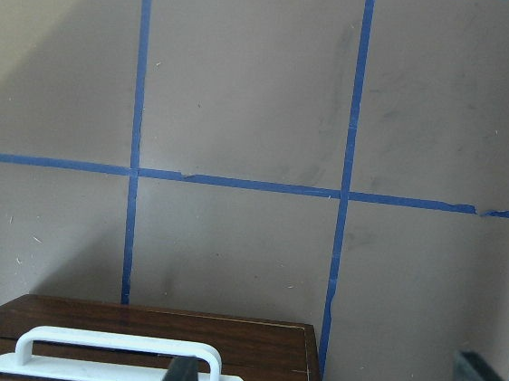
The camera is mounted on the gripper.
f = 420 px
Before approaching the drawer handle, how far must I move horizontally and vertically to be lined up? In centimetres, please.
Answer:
23.2 centimeters to the left / 8.2 centimeters down.
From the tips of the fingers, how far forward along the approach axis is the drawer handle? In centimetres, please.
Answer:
16.6 centimeters.
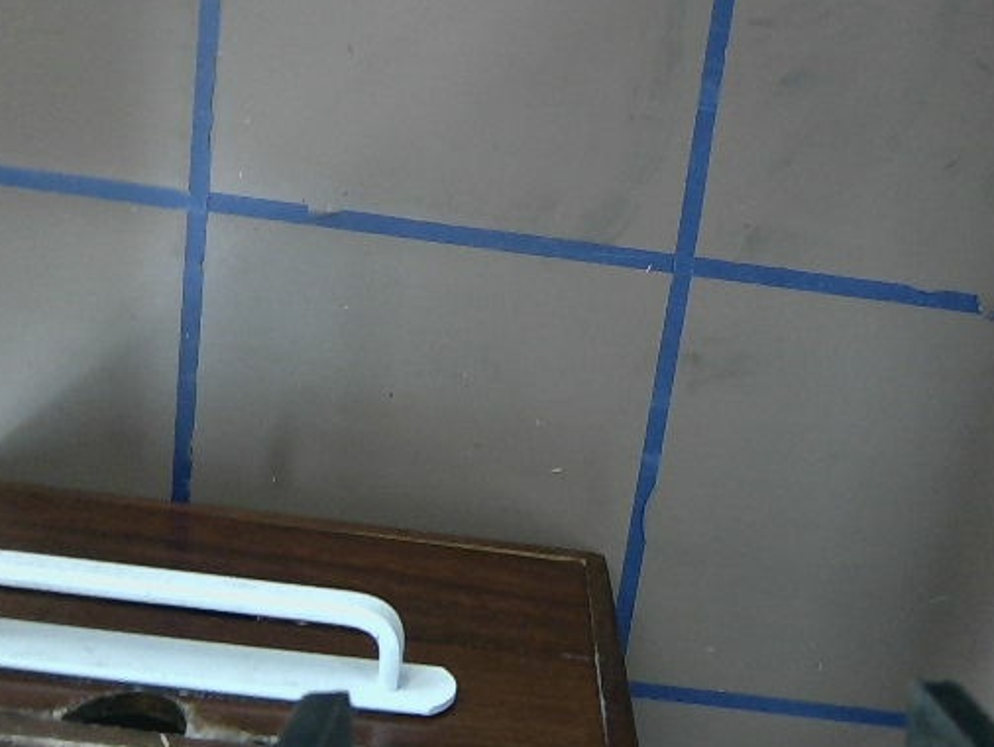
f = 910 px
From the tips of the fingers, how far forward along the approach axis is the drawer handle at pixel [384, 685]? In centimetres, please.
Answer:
15.7 centimeters.
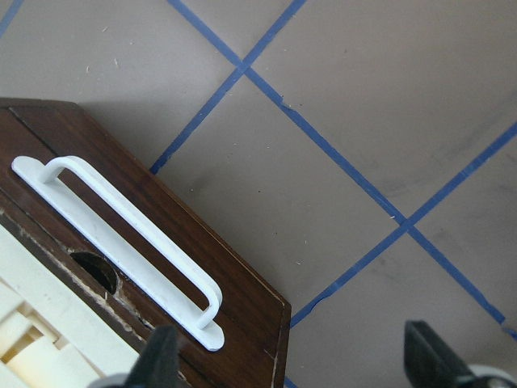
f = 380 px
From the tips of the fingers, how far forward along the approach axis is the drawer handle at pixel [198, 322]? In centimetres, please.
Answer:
11.3 centimeters.
